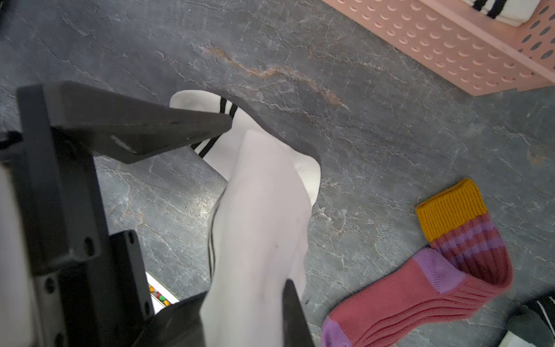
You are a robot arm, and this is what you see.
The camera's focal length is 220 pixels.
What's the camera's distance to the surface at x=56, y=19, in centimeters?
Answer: 25.2 cm
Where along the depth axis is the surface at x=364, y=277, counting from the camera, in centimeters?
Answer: 27.4 cm
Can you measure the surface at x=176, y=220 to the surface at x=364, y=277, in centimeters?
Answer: 23.7 cm
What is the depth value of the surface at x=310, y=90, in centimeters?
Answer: 25.3 cm
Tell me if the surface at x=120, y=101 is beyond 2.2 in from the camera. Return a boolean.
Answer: True
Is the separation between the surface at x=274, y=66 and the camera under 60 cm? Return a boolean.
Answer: True
